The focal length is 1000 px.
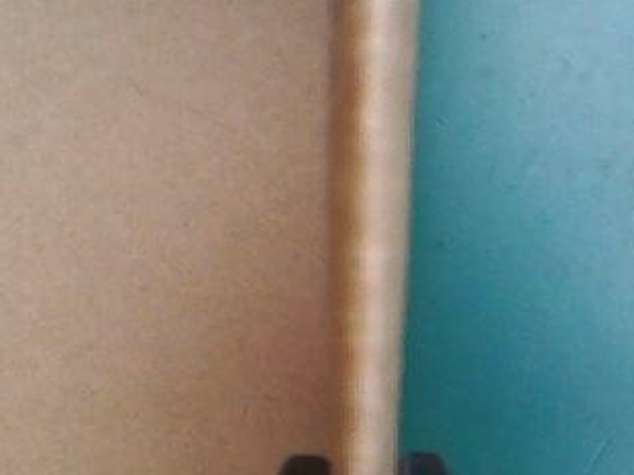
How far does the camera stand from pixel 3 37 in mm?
177

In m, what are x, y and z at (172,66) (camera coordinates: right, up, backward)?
(-0.025, 0.029, -0.174)

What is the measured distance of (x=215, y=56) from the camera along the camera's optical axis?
17.3 centimetres

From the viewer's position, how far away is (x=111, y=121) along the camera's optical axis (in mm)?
176

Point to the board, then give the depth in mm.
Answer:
(359, 469), 90 mm

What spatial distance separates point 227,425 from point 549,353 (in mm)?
60

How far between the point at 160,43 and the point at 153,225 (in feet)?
0.102

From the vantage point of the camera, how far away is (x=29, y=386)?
0.182m

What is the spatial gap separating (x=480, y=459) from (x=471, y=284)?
0.109ft

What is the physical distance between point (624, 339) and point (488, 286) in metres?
0.027

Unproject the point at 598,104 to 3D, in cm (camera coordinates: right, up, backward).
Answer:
(5.0, 2.4, -18.0)

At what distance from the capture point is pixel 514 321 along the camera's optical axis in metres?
0.185

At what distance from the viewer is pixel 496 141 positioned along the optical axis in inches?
7.22

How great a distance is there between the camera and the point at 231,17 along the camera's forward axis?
0.172 metres

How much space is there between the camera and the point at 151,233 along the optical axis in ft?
0.579
